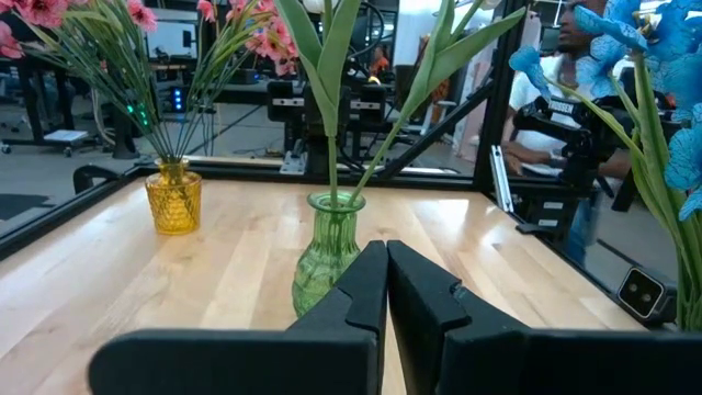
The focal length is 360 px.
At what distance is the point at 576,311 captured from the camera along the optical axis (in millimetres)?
415

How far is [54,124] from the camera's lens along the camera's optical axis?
12.970 feet

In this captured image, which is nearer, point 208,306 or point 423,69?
point 423,69

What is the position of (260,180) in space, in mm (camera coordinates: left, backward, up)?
(202, -770, 45)

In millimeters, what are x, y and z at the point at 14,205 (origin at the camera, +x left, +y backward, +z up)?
(2435, -2525, -33)

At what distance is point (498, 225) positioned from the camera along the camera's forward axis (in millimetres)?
637

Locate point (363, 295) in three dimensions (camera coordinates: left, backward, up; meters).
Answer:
(-0.002, -0.071, -0.019)

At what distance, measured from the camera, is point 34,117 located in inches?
147.49

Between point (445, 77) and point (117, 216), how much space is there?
541 millimetres

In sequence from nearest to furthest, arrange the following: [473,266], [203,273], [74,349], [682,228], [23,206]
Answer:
[682,228] → [74,349] → [203,273] → [473,266] → [23,206]

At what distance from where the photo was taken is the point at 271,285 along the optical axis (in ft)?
1.370

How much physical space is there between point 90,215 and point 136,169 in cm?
19.9

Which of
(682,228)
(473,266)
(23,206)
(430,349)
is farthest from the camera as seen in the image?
(23,206)

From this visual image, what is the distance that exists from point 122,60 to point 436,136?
1.866ft

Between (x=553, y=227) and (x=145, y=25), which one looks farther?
(x=553, y=227)

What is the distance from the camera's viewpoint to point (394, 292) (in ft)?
0.316

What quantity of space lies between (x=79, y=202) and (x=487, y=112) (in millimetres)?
777

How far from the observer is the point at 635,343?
3.5cm

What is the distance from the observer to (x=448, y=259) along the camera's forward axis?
0.509 m

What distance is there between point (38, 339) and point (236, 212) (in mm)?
321

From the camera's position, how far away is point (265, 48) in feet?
1.587

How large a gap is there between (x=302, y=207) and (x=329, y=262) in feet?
1.126

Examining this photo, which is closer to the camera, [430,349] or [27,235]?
[430,349]
